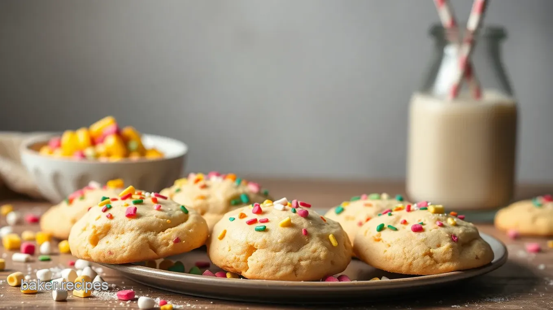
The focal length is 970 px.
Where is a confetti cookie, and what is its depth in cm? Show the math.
Location: (279, 242)
Edge pixels: (209, 239), (350, 247)
Size in pixels = sqrt((350 - 209)**2 + (247 - 239)**2) = 141 px
Real size ~ 7.4 cm
Depth = focal length * real size / size in pixels = 970 * 7.4 / 141 = 50.9 cm
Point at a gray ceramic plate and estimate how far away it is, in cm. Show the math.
Location: (299, 288)
Edge pixels: (105, 266), (506, 258)
Size in pixels = sqrt((506 - 105)**2 + (266 - 258)**2) = 401 px
Real size ~ 20.5 cm
Depth = focal length * real size / size in pixels = 970 * 20.5 / 401 = 49.6 cm
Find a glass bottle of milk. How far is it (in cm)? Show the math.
Location: (463, 129)
Edge pixels: (458, 208), (482, 29)
Size in pixels = sqrt((482 - 458)**2 + (208 - 29)**2) = 181 px
Real size ~ 13.2 cm
Depth = focal length * real size / size in pixels = 970 * 13.2 / 181 = 70.7 cm
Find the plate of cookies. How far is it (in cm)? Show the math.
Location: (277, 242)
Edge pixels: (72, 232), (506, 255)
Size in pixels = sqrt((506 - 72)**2 + (255 - 232)**2) = 435 px
Real size ~ 23.3 cm
Depth = focal length * real size / size in pixels = 970 * 23.3 / 435 = 52.0 cm
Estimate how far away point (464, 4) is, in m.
0.965
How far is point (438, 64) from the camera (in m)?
0.715
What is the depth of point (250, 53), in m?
1.000
